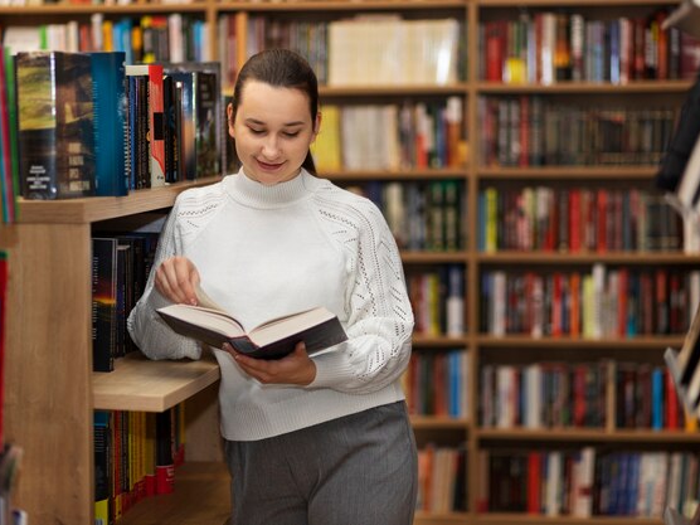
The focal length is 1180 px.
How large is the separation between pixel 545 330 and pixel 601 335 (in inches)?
7.7

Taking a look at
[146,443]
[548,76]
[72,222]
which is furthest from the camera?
[548,76]

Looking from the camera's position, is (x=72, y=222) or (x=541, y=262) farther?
(x=541, y=262)

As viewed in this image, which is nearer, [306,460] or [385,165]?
[306,460]

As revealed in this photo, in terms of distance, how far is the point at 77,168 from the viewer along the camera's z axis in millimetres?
1772

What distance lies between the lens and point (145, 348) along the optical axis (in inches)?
80.3

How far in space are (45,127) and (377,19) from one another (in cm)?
259

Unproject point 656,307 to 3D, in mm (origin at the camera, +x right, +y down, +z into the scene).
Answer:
(1087, 161, 4179)

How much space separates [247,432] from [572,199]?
8.07 feet

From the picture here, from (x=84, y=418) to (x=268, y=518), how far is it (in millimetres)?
438

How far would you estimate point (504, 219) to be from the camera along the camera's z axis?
4205mm

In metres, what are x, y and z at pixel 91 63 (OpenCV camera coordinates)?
(-0.40, -0.31, 1.81)

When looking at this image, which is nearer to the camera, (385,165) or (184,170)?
(184,170)

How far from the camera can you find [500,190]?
4.37 meters

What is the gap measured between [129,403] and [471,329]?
8.37 feet

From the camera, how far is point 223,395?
2.03m

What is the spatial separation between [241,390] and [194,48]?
2451 mm

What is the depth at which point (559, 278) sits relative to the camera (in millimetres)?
4187

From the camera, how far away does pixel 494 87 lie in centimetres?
410

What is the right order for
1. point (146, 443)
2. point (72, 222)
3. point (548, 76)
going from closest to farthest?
point (72, 222), point (146, 443), point (548, 76)

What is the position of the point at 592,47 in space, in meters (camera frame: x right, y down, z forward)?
(0.85, -0.75, 4.13)

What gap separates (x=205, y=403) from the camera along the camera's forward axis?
8.20ft

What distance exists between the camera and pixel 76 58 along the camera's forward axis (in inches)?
69.7
